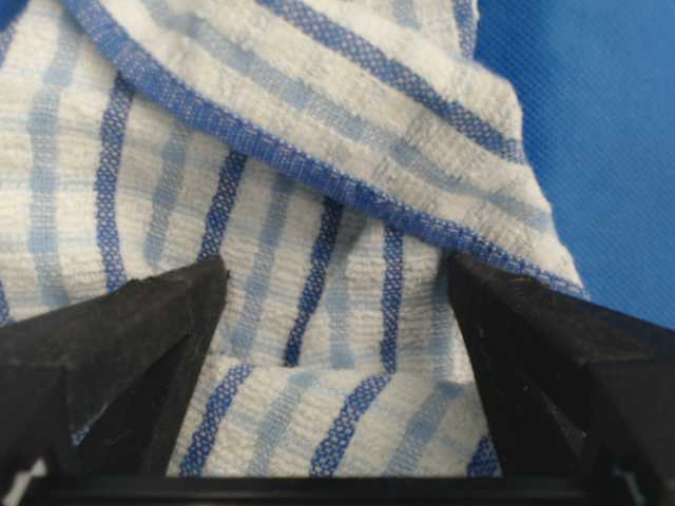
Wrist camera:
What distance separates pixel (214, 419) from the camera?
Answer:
156 mm
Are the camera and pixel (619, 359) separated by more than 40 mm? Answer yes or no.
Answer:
yes
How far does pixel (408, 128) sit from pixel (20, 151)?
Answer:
89 mm
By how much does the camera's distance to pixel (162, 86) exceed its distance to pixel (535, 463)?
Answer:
29 mm
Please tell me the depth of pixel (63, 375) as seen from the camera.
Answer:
91 mm
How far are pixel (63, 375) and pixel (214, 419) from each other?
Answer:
69 mm
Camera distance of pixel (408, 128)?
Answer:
152 mm
